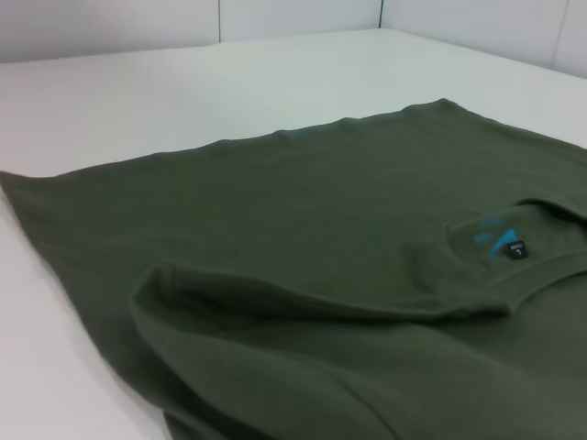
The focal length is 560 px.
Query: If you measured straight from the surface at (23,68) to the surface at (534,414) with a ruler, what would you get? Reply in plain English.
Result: They're about 75.8cm apart.
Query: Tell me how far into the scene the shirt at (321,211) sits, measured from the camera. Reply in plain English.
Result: Roughly 44.0cm from the viewpoint.
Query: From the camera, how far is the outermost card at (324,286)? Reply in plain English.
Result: I can't find the outermost card in this picture.
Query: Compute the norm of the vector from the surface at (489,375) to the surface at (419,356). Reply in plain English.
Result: About 3.5cm apart.
